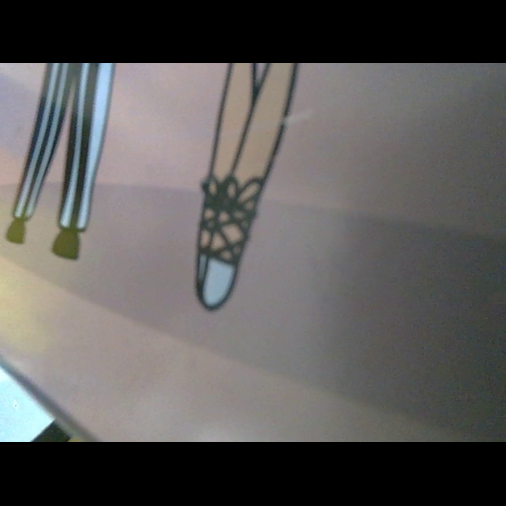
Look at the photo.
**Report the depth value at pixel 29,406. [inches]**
8.0 inches

